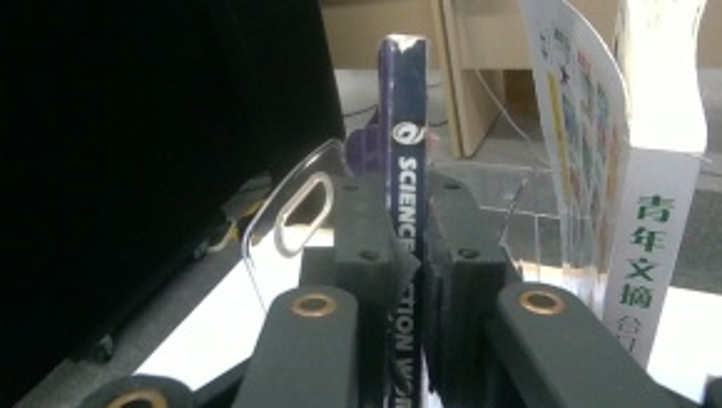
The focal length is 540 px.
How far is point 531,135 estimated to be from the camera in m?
1.91

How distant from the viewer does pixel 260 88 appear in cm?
150.7

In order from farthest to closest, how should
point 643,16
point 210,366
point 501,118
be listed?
point 501,118 → point 210,366 → point 643,16

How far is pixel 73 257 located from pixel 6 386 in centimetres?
31.2

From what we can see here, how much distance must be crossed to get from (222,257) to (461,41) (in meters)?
0.99

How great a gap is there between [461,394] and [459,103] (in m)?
1.74

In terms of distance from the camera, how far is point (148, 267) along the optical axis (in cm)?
146.3

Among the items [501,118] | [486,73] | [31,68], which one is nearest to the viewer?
[31,68]

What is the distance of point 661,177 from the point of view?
14.1 cm

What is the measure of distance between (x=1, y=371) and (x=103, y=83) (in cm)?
68.4

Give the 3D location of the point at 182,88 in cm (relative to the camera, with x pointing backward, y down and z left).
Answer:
(-142.8, -31.1, 47.8)

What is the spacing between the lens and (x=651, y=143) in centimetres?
14.0

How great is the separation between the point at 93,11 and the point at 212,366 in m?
1.04

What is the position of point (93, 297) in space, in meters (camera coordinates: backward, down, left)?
(-1.347, 0.233, 0.671)

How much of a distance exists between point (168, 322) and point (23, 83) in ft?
2.40

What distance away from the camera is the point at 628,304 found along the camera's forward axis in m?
0.17

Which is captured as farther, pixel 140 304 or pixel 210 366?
pixel 140 304

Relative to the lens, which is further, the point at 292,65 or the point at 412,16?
the point at 412,16

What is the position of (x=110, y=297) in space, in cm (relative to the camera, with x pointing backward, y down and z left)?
(-138.9, 24.0, 64.6)

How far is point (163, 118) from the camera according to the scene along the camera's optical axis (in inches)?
54.97

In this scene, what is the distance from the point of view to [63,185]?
1214mm

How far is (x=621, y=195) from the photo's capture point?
0.504ft

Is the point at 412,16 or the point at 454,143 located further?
the point at 454,143
